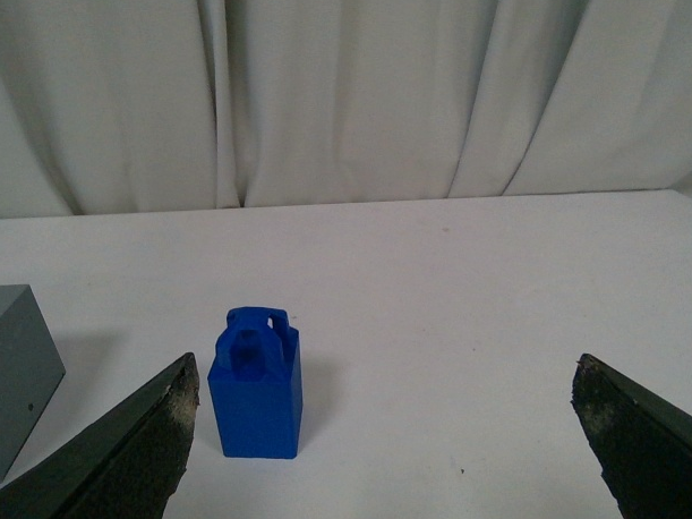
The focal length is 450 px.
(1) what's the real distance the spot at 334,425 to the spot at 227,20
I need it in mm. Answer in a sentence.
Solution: The distance of the spot at 334,425 from the spot at 227,20 is about 410 millimetres.
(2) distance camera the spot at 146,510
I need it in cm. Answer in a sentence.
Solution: Along the camera's viewing axis, the spot at 146,510 is 7.8 centimetres out.
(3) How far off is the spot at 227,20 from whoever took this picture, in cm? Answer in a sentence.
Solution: The distance from the camera to the spot at 227,20 is 46.3 centimetres.
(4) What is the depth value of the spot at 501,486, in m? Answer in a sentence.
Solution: The spot at 501,486 lies at roughly 0.268 metres from the camera.
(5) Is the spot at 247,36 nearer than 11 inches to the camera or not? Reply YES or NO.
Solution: NO.
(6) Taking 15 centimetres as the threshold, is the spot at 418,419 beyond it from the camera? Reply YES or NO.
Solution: YES.
